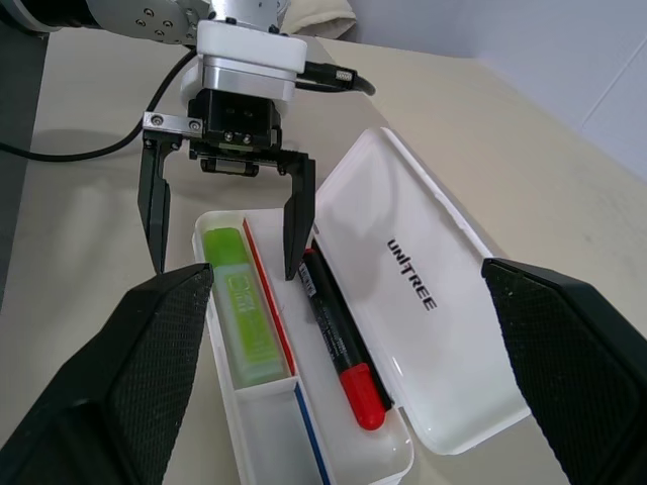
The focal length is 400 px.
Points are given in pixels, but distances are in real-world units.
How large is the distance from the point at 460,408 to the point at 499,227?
0.843 ft

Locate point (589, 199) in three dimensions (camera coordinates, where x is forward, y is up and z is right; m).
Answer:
(0.496, 0.052, 0.345)

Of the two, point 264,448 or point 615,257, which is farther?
point 615,257

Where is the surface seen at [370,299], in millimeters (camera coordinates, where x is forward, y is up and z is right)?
(254, -37, 34)

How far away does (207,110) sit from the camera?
20.7 cm

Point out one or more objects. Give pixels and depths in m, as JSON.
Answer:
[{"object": "pencil case", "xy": [424, 292], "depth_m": 0.225}]

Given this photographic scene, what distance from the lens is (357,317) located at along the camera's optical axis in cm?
26.1

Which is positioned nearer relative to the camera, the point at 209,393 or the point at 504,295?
the point at 504,295

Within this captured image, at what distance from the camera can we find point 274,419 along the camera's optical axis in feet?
0.709

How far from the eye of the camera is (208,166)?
0.813 feet

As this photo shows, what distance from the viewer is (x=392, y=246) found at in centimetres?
24.6

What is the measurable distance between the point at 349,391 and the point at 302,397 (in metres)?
0.027

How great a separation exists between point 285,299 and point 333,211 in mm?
72

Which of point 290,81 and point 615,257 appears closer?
point 290,81

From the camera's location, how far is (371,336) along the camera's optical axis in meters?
0.251

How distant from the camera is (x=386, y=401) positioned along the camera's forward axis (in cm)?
22.3

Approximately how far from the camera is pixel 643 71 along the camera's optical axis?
1.847 feet
